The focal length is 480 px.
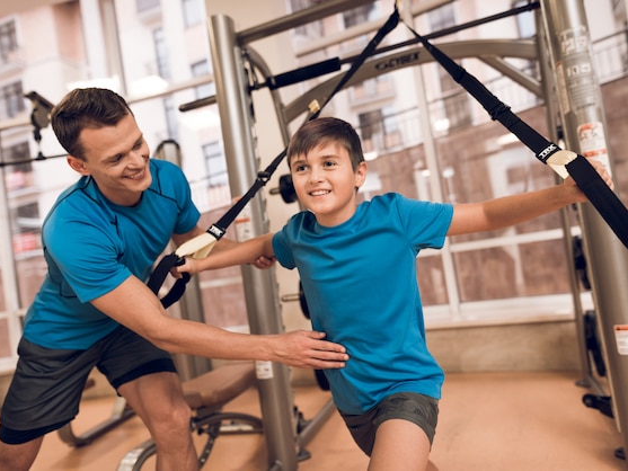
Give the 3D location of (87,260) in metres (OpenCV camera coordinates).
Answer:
(-0.61, 0.07, 1.29)

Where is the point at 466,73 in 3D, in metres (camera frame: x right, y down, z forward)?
(0.41, -0.44, 1.31)

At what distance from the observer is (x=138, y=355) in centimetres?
161

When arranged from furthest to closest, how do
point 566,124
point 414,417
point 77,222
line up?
point 566,124
point 77,222
point 414,417

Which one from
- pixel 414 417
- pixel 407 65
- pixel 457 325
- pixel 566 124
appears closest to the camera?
pixel 414 417

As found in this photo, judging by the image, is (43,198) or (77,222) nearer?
(77,222)

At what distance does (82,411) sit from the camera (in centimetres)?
367

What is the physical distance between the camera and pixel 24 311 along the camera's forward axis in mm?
4538

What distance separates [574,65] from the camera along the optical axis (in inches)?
62.9

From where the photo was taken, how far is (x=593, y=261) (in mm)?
1659

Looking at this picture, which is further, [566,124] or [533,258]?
[533,258]

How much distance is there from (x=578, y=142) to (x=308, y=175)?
98cm

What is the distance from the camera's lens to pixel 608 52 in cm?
324

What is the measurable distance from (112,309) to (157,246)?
345 mm

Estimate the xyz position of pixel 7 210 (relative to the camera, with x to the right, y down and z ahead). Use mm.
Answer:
(-2943, -243, 4628)

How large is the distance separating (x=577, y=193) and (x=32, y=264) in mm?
4921

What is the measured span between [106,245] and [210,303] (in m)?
3.23

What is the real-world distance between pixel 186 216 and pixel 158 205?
6.0 inches

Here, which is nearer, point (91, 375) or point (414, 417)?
point (414, 417)

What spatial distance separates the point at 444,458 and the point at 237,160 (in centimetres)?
154

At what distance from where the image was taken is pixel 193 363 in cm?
310

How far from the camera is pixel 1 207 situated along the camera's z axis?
4.59 meters

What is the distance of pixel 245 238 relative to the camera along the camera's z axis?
2.02 meters
